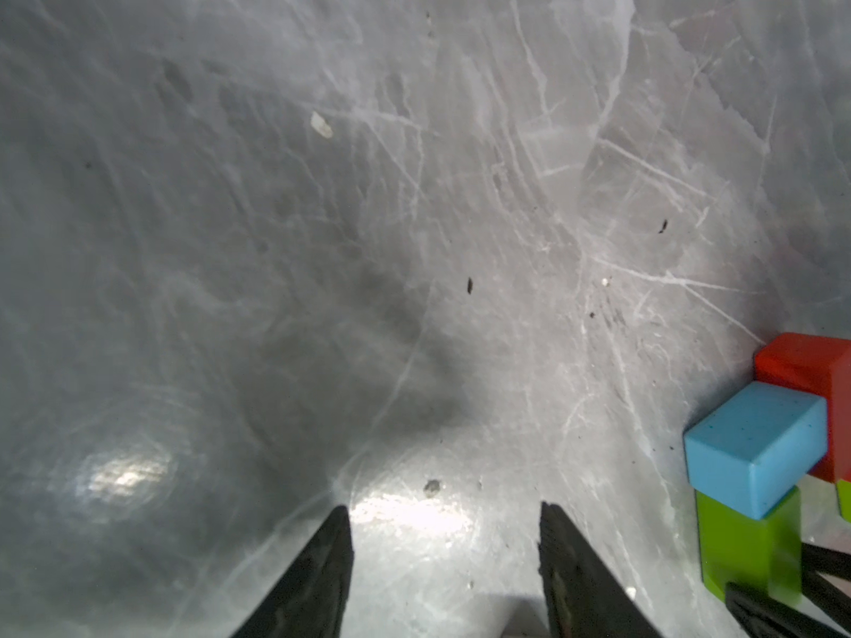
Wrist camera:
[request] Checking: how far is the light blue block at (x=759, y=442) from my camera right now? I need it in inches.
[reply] The camera is 5.9 inches from the light blue block at (x=759, y=442).
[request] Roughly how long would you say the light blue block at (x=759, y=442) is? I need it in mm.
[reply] Roughly 64 millimetres at its longest.
